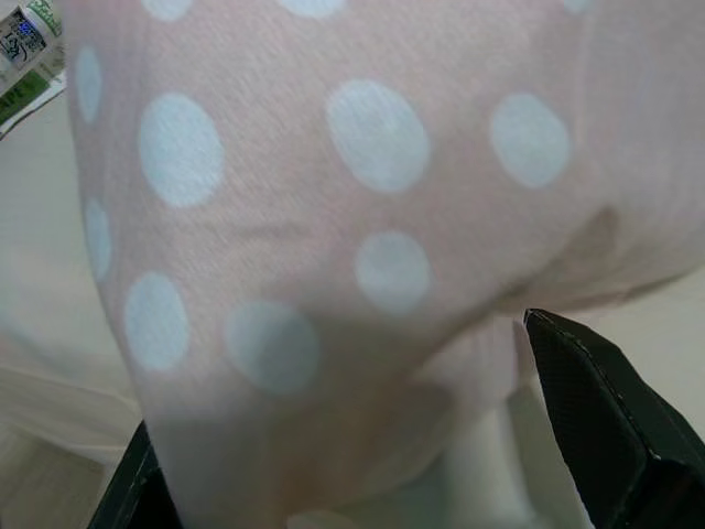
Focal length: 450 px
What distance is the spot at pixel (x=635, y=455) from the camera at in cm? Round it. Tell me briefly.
The depth is 7 centimeters.
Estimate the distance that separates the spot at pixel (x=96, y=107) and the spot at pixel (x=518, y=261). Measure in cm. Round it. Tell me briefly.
My estimate is 7 centimeters.
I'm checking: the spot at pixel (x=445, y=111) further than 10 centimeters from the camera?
No.
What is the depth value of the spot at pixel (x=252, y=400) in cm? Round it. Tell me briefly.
The camera is 6 centimeters from the spot at pixel (x=252, y=400).
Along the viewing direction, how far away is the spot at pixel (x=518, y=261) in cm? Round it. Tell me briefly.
Looks like 8 centimeters.
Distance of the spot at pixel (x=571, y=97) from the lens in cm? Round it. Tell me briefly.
About 7 centimeters.
